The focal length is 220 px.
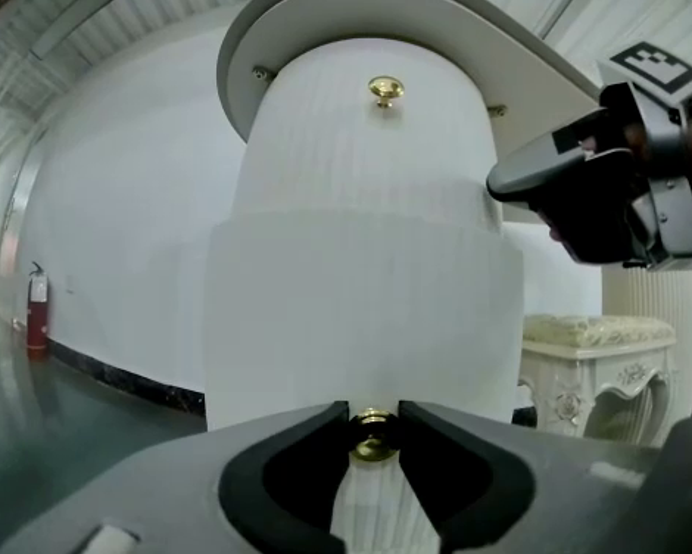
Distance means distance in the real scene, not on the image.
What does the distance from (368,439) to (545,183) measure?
0.188 meters

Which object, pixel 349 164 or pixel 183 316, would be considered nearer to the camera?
pixel 349 164

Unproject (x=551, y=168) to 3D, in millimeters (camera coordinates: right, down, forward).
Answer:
(125, -73, 99)

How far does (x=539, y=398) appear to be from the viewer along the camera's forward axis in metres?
0.167

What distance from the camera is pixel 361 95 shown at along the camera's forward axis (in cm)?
15.2

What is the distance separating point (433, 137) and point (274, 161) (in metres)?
0.119

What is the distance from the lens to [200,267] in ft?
2.275

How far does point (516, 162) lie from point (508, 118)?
9.98 inches

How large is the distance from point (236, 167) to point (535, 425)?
1.006 m

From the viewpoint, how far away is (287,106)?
0.157 m

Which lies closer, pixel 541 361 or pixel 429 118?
pixel 429 118

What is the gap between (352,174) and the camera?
14.0 cm

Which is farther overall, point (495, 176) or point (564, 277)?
point (564, 277)

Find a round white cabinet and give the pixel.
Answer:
[351, 186]

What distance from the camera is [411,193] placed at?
0.137 meters

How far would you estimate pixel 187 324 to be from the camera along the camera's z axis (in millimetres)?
669

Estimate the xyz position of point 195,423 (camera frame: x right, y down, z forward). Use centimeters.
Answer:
(-50.2, 45.3, 57.1)

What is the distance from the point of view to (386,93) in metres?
0.141
